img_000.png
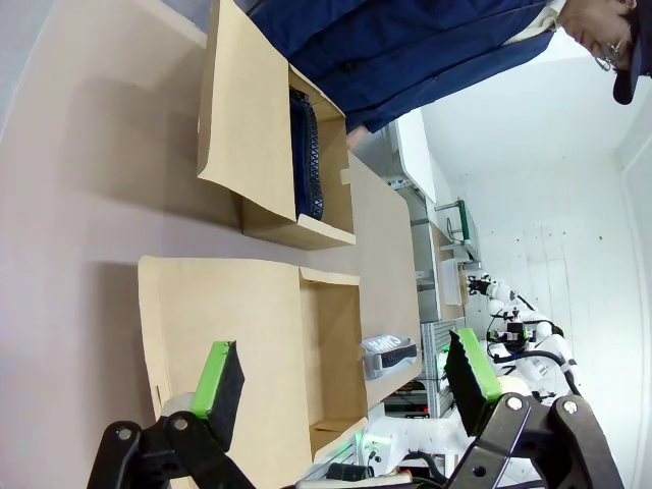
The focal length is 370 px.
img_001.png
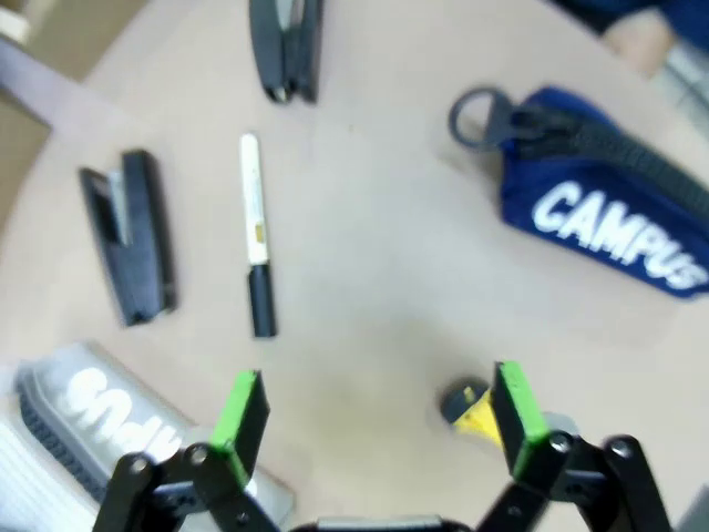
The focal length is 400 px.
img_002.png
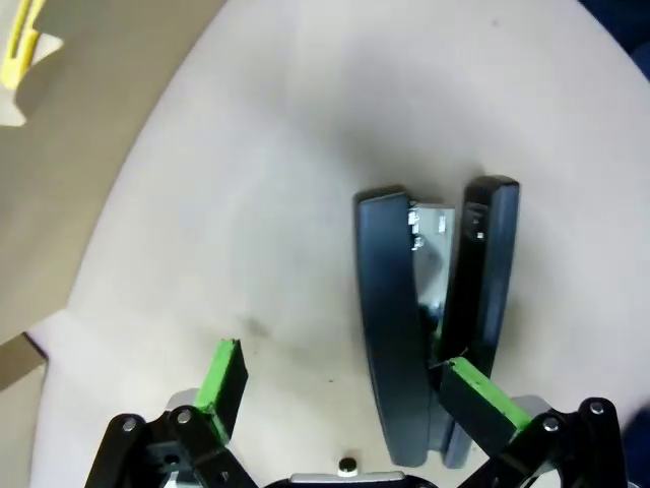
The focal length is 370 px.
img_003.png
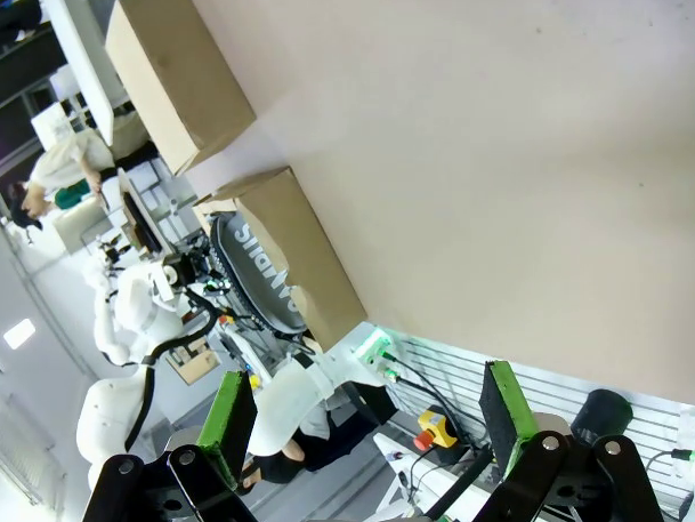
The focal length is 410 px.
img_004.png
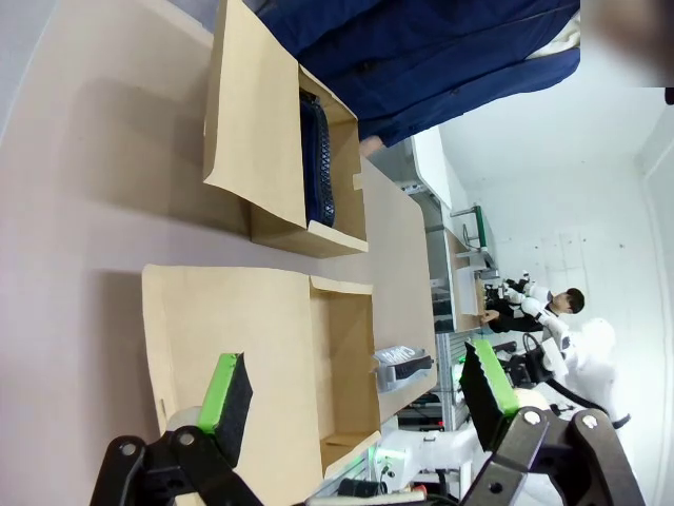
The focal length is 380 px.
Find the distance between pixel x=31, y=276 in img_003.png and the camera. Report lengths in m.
4.694 metres.

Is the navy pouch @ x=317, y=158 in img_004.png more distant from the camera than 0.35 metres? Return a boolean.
True

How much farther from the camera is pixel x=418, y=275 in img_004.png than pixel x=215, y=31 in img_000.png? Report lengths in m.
0.792 metres.

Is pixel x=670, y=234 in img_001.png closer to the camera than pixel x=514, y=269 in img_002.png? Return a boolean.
False

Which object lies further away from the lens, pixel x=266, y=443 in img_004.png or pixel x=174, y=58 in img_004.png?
Pixel x=174, y=58 in img_004.png.

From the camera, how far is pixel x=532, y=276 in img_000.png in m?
3.147 metres.

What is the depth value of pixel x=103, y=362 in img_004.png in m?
0.281 metres.

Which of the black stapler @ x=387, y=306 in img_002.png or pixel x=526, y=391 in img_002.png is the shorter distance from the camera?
The black stapler @ x=387, y=306 in img_002.png.

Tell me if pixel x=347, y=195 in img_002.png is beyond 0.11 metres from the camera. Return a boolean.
True

